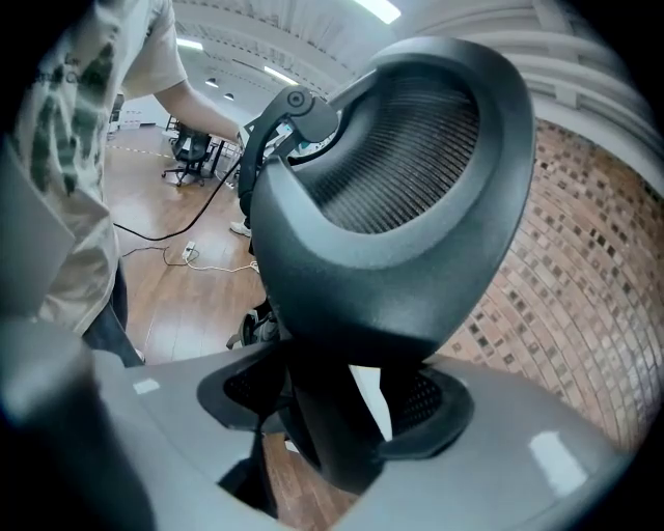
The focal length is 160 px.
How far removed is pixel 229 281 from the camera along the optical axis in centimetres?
113.8

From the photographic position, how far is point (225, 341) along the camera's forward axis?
32.14 inches

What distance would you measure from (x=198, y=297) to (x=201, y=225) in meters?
0.882

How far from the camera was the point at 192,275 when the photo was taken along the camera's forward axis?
0.944m

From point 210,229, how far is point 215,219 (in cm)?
22.9

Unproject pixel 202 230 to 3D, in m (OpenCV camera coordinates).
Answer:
(-1.315, -0.361, 1.281)

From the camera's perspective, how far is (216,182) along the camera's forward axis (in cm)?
210.0

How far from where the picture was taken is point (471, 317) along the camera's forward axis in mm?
587

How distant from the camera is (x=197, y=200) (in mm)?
1517

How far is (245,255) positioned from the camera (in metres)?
1.447

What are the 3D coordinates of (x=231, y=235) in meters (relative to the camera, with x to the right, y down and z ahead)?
(-1.108, -0.335, 1.508)

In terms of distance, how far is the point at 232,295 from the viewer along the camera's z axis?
3.528 feet

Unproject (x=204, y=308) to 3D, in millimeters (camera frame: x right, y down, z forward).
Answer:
(-872, 282, 864)

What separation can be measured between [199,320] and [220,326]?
0.140 meters

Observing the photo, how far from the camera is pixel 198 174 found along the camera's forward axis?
6.133 ft
